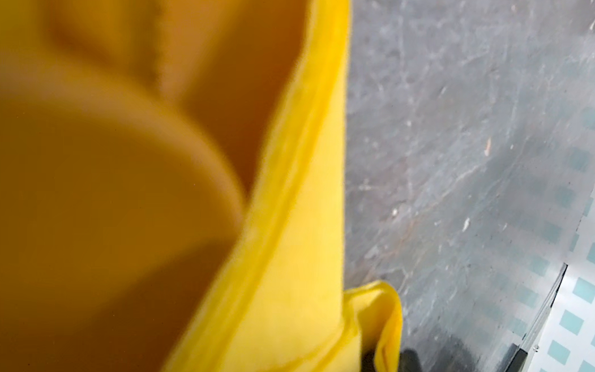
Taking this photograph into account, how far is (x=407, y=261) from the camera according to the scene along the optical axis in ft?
0.304

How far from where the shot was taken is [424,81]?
0.221ft

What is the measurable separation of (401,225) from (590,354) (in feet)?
2.191

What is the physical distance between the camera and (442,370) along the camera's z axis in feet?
0.521

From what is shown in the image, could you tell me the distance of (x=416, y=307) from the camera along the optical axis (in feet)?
0.357

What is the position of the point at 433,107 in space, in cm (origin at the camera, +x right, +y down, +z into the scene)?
(2.8, -1.5, 7.3)

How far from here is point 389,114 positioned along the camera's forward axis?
6.4 cm

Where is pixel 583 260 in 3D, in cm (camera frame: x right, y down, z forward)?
(43.6, 10.9, 50.5)

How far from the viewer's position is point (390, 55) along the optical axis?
0.191 feet

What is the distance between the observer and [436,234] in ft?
0.326

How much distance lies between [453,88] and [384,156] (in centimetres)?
2.4

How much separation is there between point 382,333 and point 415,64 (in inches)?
2.27

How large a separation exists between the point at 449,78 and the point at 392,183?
0.024m

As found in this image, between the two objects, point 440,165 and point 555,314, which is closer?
point 440,165

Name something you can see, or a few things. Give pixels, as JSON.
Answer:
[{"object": "napkin", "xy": [291, 181]}]

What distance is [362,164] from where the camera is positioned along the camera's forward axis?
0.064 metres
